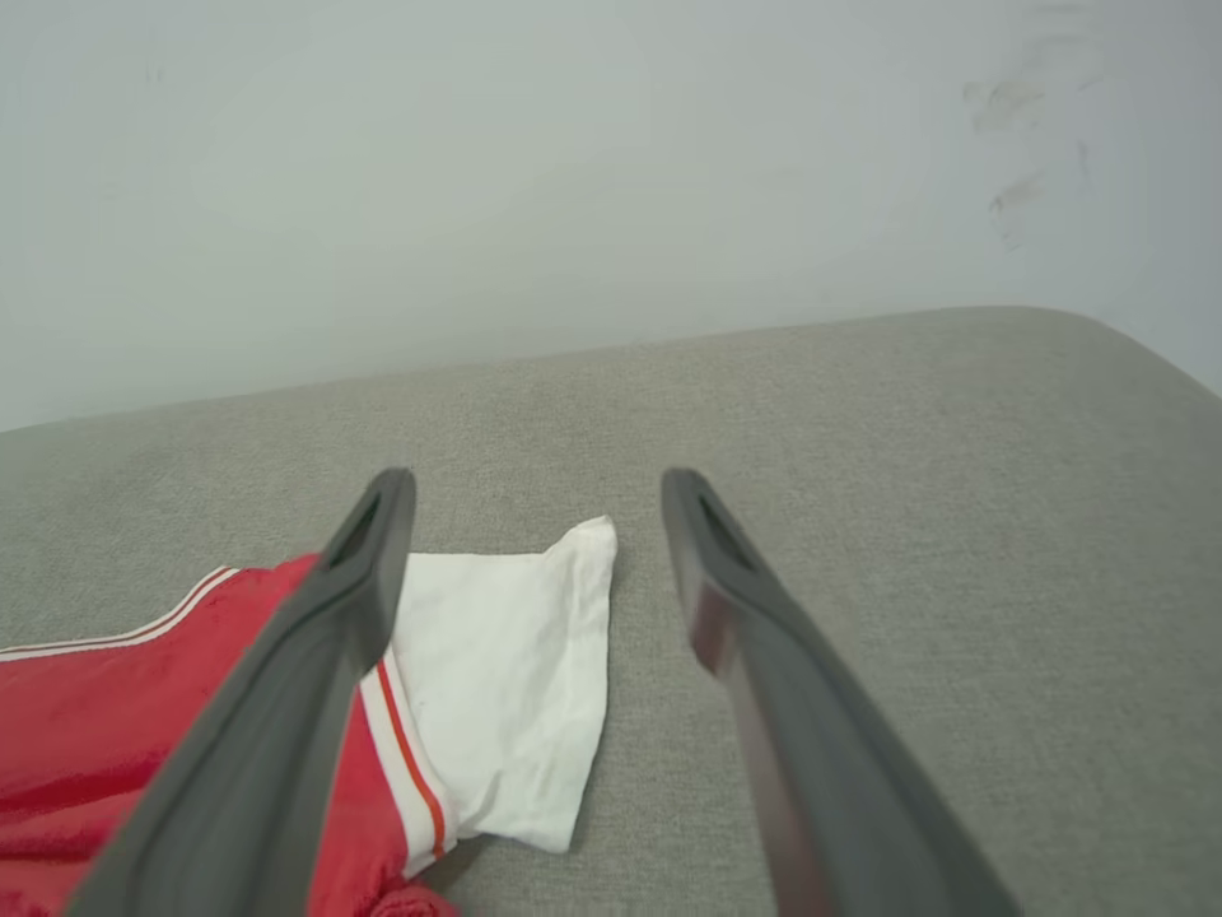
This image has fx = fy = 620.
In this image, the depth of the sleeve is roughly 25.3 centimeters.
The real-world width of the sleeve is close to 8.9 centimeters.
